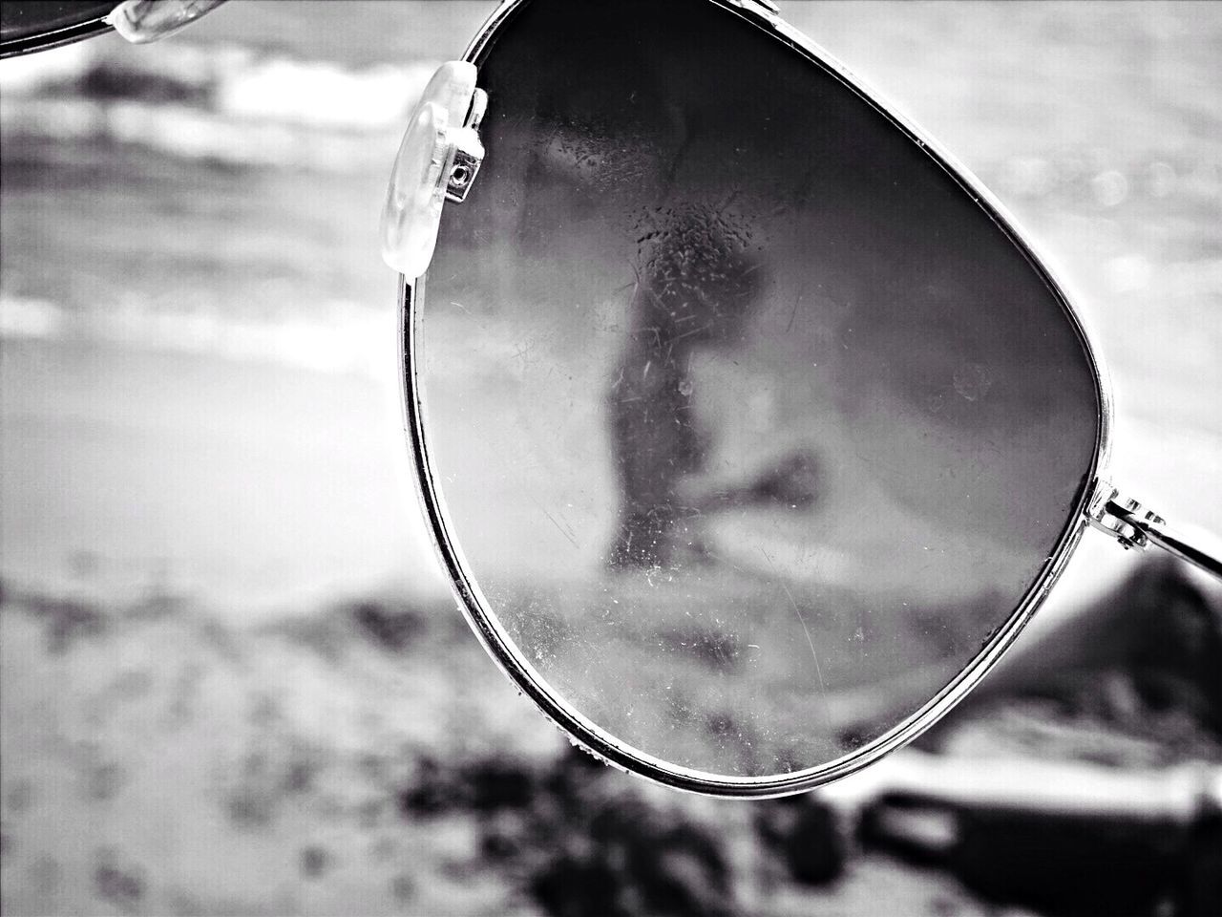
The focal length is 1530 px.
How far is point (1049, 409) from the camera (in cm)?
10.6
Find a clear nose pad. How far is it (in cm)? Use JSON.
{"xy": [432, 166], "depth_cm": 11.2}
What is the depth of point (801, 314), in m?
0.11
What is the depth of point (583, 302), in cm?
12.0
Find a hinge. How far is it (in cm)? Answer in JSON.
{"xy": [1122, 516], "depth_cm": 10.7}
